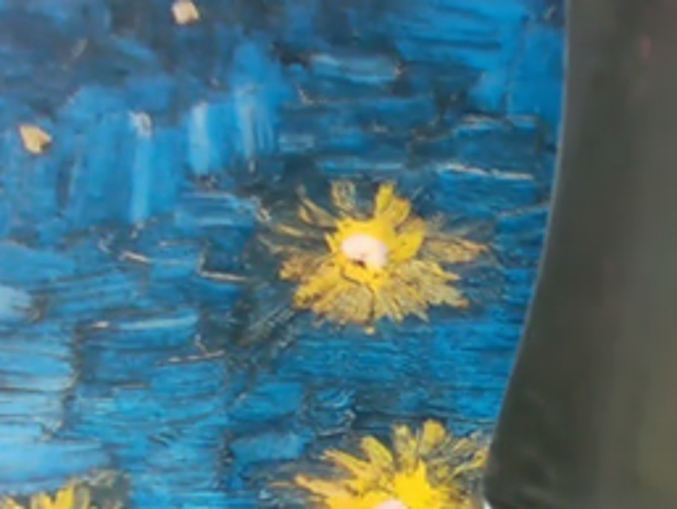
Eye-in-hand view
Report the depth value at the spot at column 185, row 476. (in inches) Maybe 12.7 in.
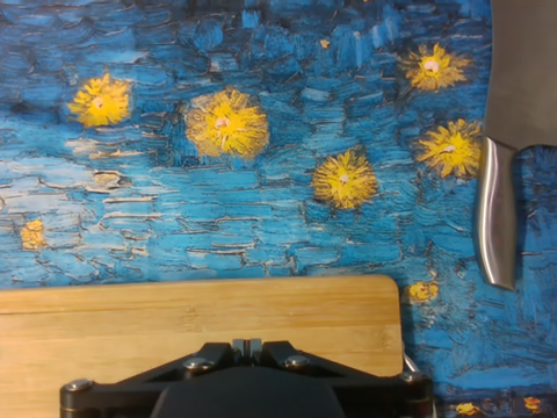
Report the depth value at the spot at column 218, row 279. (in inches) Maybe 16.7 in.
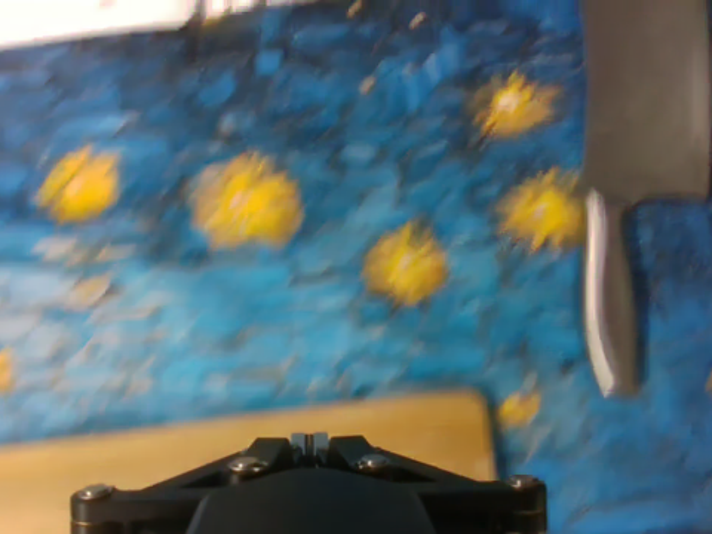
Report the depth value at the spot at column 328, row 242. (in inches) Maybe 16.4 in.
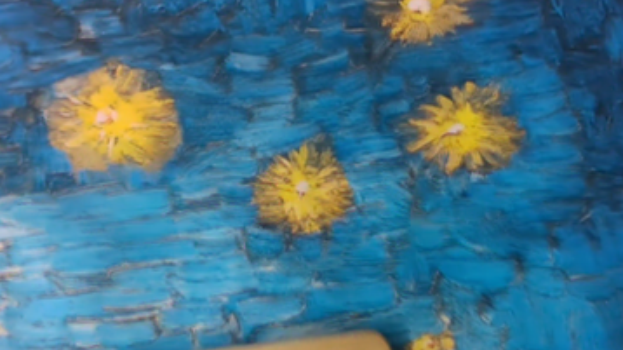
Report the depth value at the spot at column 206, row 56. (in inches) Maybe 16.9 in.
